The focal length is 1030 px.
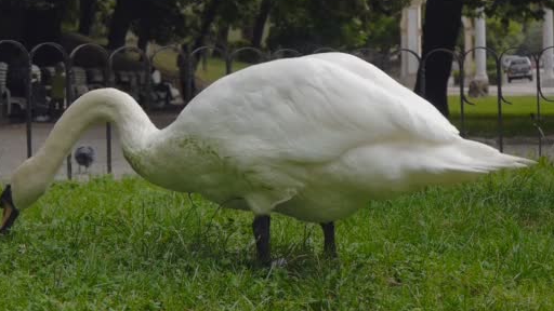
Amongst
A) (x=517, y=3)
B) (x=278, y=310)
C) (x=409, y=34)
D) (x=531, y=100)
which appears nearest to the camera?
(x=278, y=310)

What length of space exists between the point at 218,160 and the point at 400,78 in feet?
128

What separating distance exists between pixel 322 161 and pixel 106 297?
46.9 inches

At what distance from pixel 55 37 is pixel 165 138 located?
19.2 metres

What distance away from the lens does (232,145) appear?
5022 mm

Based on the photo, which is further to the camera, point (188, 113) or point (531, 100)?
point (531, 100)

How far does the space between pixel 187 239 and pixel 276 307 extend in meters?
1.32

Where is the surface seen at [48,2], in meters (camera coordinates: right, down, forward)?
(-4.82, -3.23, 21.77)

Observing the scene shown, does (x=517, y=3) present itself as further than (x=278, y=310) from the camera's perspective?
Yes

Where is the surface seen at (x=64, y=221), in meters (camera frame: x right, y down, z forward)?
(-1.34, 0.42, 6.51)

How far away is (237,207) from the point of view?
18.1 feet

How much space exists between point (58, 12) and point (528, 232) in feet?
61.0

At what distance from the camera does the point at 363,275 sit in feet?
17.3

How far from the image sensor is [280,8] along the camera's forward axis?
3139 cm

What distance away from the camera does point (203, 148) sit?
5107 millimetres

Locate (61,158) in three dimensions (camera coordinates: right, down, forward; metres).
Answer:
(-1.20, 0.02, 5.73)

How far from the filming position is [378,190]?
4.86 m

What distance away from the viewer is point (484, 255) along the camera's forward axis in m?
5.74

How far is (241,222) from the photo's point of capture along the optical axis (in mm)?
6739

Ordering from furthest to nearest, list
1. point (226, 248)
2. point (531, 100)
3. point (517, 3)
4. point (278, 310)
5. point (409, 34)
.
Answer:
point (409, 34)
point (531, 100)
point (517, 3)
point (226, 248)
point (278, 310)

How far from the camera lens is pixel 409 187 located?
4.90 meters

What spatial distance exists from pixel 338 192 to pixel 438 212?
83.4 inches

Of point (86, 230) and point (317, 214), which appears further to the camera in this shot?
point (86, 230)
